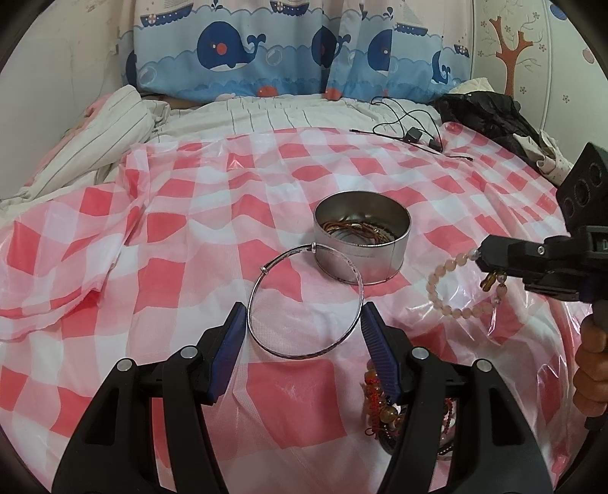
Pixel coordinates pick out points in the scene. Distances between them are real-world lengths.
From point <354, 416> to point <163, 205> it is 12 inches.
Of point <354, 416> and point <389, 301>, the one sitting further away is point <389, 301>.
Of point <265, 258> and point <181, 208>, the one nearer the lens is point <265, 258>.
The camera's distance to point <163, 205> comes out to 11 inches.
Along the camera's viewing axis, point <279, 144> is 18 inches out.
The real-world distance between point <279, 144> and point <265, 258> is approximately 14 inches.
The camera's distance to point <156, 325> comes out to 6 inches.
